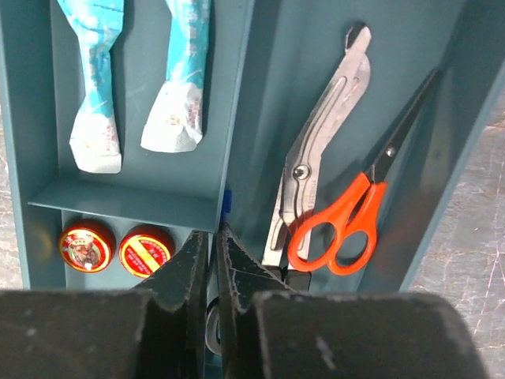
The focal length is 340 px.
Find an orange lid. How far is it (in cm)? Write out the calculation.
Location: (86, 242)
Opposite edges: (62, 233), (111, 258)
Span in pixels = sqrt((111 - 62)^2 + (258 - 233)^2) = 55 px
Physical span: about 2.4 cm
Depth = focal length * physical span / span in pixels = 340 * 2.4 / 55 = 14.8 cm
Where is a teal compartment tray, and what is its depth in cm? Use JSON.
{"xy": [277, 37], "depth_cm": 12.2}
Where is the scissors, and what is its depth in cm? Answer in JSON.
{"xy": [367, 189], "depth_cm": 14.0}
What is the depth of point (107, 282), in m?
0.176
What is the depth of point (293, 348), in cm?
3.1
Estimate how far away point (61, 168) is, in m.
0.149
